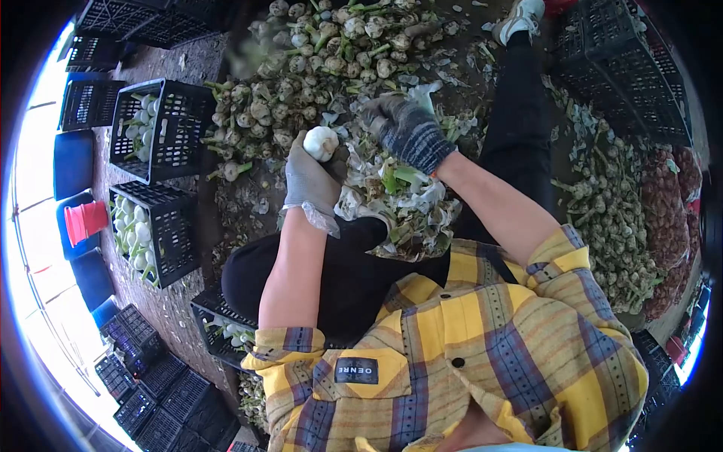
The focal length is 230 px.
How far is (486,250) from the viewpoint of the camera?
1.158ft

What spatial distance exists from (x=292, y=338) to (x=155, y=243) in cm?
61.9

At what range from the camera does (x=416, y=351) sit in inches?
8.59

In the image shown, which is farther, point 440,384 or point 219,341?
point 219,341

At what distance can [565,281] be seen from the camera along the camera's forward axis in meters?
0.169

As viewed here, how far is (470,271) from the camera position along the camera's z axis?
0.326 meters

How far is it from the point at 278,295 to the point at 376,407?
17.0 cm

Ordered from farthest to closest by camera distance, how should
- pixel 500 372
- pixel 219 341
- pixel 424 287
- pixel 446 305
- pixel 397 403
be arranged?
pixel 219 341
pixel 424 287
pixel 446 305
pixel 397 403
pixel 500 372

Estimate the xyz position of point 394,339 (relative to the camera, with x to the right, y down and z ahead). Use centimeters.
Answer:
(3.4, 12.9, 23.5)

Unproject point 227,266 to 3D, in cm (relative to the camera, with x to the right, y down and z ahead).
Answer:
(-19.6, 6.2, 29.0)

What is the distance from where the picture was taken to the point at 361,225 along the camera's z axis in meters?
0.494

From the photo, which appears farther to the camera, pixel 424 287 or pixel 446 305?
pixel 424 287

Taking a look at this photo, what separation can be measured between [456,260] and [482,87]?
1.791ft

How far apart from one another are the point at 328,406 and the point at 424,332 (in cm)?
13.2

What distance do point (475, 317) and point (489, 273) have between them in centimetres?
13.3

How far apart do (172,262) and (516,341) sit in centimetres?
92.2

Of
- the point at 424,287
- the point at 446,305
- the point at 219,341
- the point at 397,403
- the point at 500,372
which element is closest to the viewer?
the point at 500,372

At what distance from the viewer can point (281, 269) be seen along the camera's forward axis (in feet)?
0.877

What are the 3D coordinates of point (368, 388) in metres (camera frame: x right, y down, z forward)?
(0.005, 0.159, 0.184)

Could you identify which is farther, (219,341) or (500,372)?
(219,341)

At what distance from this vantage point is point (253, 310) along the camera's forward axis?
29.7cm

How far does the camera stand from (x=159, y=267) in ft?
1.725

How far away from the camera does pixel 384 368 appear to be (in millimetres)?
202
